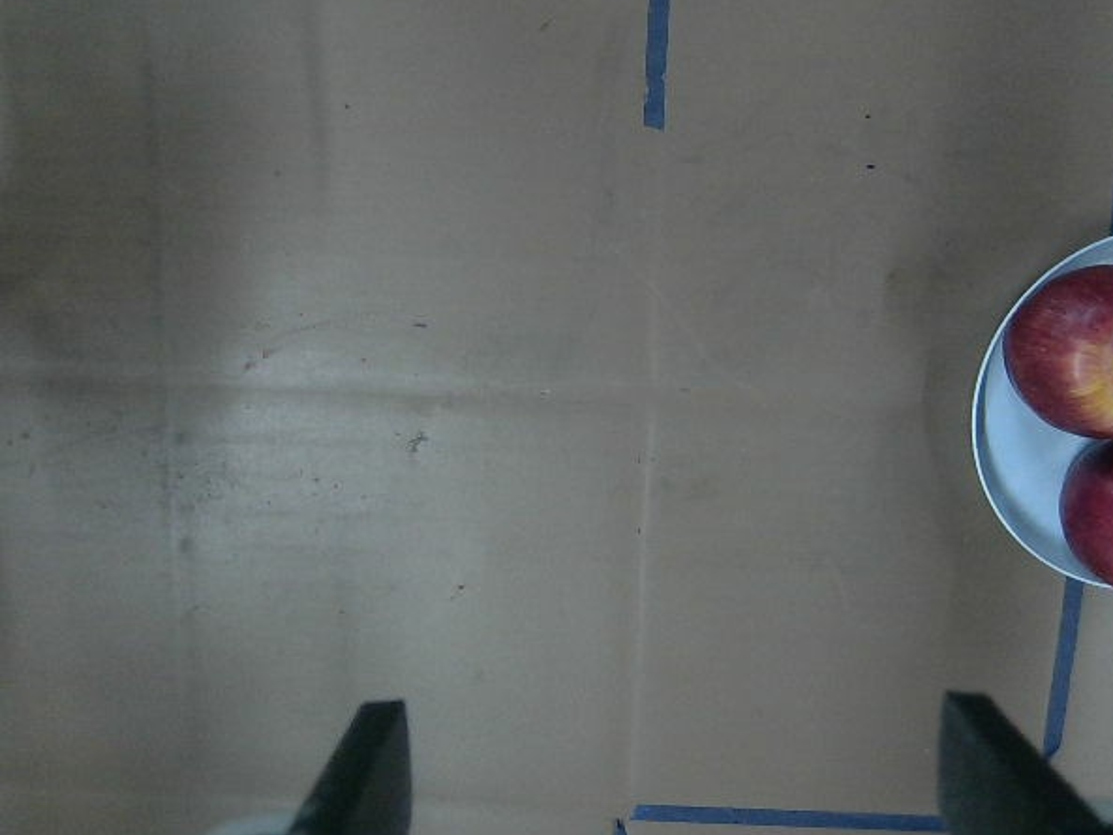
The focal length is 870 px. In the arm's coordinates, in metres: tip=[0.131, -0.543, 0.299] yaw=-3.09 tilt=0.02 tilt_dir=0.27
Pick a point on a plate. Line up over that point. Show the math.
Plate: pixel (1023, 455)
Spot straight below the gripper: (640, 458)
Error right in the picture ≈ 0.199 m
Error up in the picture ≈ 0.000 m
Picture right, in the arm's axes = (cos(yaw), sin(yaw)) = (cos(-3.09), sin(-3.09)) = (-0.999, -0.052)
Picture up, in the arm's axes = (-sin(yaw), cos(yaw)) = (0.052, -0.999)
Move = error right × picture right + error up × picture up = 0.199 × (-0.999, -0.052) + 0.000 × (0.052, -0.999) = (-0.199, -0.010) m
Goal = tip + move = (0.131, -0.543) + (-0.199, -0.010) = (-0.068, -0.553) m
Distance to move = √((-0.199)² + (-0.010)²) = 0.199 m
Lined up before moving (within 0.02 m)? 0.199 ≥ 0.02, so no
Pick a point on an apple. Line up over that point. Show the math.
Apple: pixel (1102, 346)
Spot straight below the gripper: (640, 458)
Error right in the picture ≈ 0.199 m
Error up in the picture ≈ 0.059 m
Picture right, in the arm's axes = (cos(yaw), sin(yaw)) = (cos(-3.09), sin(-3.09)) = (-0.999, -0.052)
Picture up, in the arm's axes = (-sin(yaw), cos(yaw)) = (0.052, -0.999)
Move = error right × picture right + error up × picture up = 0.199 × (-0.999, -0.052) + 0.059 × (0.052, -0.999) = (-0.196, -0.069) m
Goal = tip + move = (0.131, -0.543) + (-0.196, -0.069) = (-0.065, -0.612) m
Distance to move = √((-0.196)² + (-0.069)²) = 0.208 m
Lined up before moving (within 0.02 m)? 0.208 ≥ 0.02, so no
